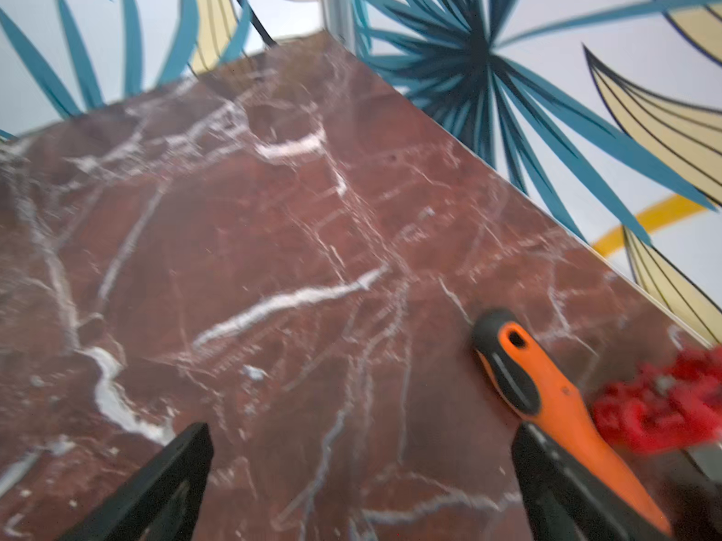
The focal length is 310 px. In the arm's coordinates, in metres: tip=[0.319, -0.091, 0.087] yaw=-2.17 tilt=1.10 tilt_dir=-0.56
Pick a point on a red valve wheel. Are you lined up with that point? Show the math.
Red valve wheel: pixel (685, 400)
Going straight down, the gripper lands at: (372, 464)
Error right in the picture: about 0.117 m
Error up in the picture: about 0.015 m
Picture right, in the arm's axes = (cos(yaw), sin(yaw)) = (cos(-2.17), sin(-2.17)) = (-0.564, -0.826)
Picture up, in the arm's axes = (-sin(yaw), cos(yaw)) = (0.826, -0.564)
Move = error right * picture right + error up * picture up = 0.117 * (-0.564, -0.826) + 0.015 * (0.826, -0.564) = (-0.054, -0.105) m
Goal = tip + move = (0.319, -0.091) + (-0.054, -0.105) = (0.265, -0.196) m
Distance to move = sqrt((-0.054)^2 + (-0.105)^2) = 0.118 m
Lined up (within 0.02 m)? 0.118 >= 0.02, so no
